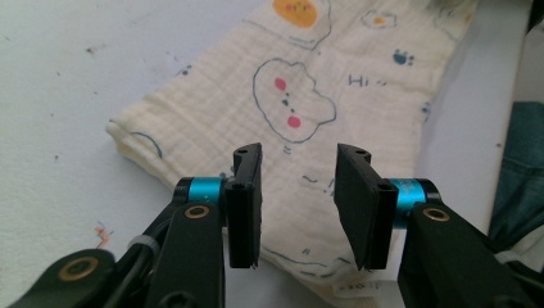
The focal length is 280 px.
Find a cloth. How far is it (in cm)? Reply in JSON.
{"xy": [320, 76], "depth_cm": 19.3}
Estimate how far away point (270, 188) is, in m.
0.143
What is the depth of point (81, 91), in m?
0.170
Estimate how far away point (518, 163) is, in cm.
26.7
